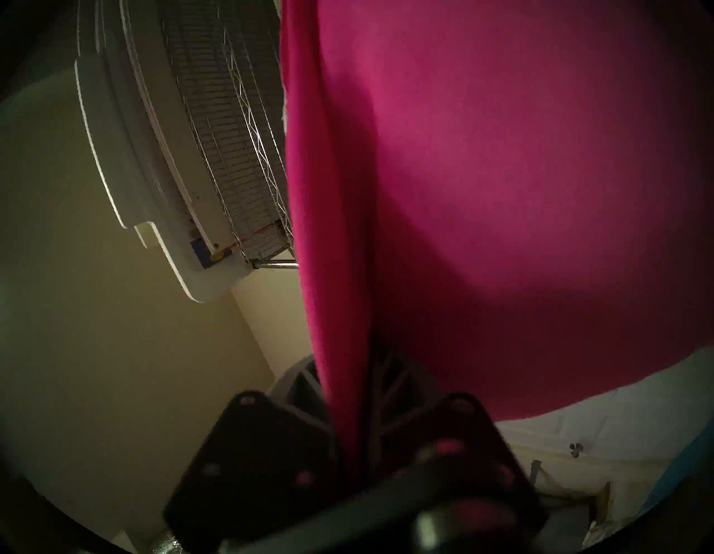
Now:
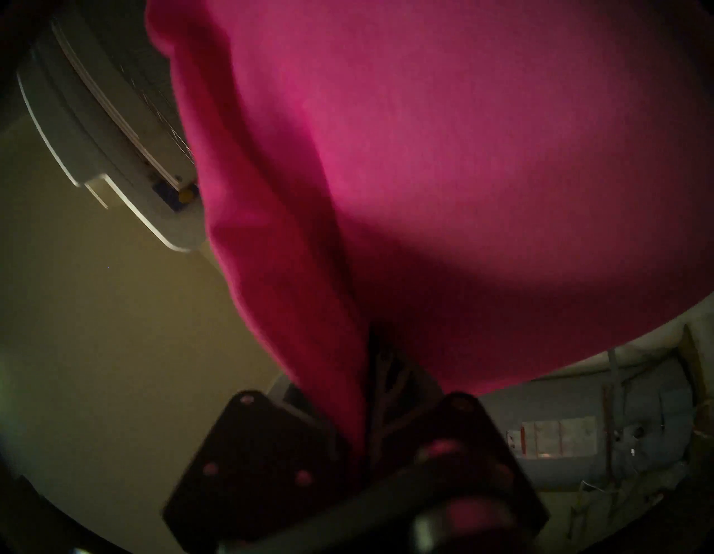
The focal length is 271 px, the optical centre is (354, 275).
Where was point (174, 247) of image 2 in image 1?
[192, 297]
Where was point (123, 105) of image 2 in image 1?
[183, 164]
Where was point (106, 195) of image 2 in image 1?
[148, 238]
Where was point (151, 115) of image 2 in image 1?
[208, 180]
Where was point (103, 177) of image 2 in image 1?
[149, 223]
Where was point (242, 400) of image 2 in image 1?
on the gripper
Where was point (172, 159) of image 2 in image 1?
[215, 226]
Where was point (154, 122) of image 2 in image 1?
[209, 188]
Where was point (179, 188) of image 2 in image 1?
[213, 252]
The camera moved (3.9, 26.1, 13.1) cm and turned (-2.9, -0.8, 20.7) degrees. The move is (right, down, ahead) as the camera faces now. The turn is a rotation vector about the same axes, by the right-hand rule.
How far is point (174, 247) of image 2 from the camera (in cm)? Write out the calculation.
In image 1: (192, 297)
Lens distortion: too large to triangulate
Depth ≈ 64.1 cm
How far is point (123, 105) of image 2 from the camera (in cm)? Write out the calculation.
In image 1: (183, 164)
Lens distortion: too large to triangulate
Depth ≈ 51.9 cm
